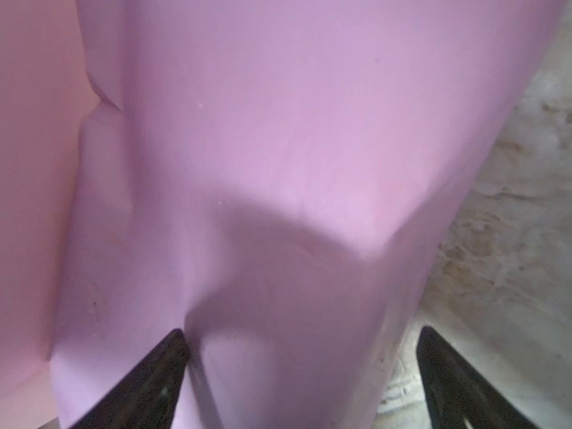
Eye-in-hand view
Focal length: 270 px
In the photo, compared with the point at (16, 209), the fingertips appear lower.
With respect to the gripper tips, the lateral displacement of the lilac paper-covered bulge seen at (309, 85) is 0.1 in to the right.
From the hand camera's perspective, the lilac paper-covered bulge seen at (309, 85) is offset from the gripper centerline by 3.1 in up.
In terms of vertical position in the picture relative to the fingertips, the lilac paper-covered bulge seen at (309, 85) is further up.
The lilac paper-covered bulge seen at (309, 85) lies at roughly 2.3 in from the camera.
